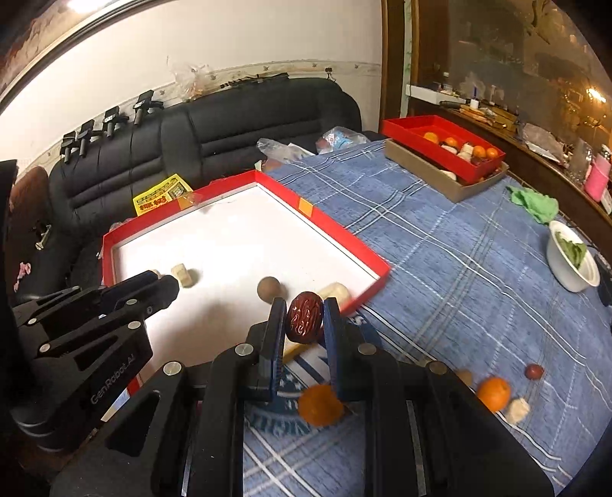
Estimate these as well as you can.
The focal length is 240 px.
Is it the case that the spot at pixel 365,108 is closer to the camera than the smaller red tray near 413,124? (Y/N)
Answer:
N
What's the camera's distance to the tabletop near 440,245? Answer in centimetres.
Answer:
The camera is 27.7 centimetres from the tabletop near 440,245.
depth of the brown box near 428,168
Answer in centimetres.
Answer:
Somewhere near 37.6 centimetres.
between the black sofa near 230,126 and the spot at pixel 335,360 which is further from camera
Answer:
The black sofa near 230,126, by depth.
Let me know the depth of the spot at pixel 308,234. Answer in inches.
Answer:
11.5 inches from the camera.
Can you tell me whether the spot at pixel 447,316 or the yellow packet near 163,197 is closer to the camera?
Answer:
The spot at pixel 447,316 is closer.
